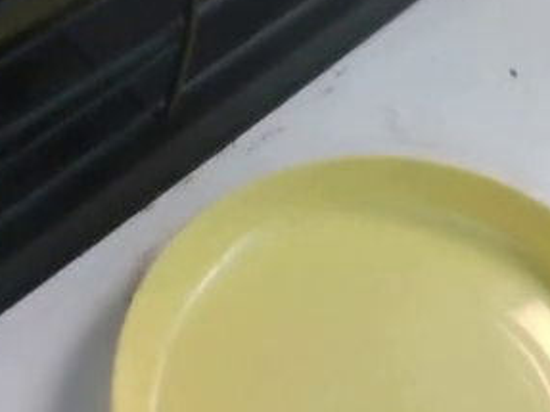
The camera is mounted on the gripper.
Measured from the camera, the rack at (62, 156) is 15.1 in away.
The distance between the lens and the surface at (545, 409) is 14.1 in.
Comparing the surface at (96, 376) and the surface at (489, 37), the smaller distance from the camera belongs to the surface at (96, 376).
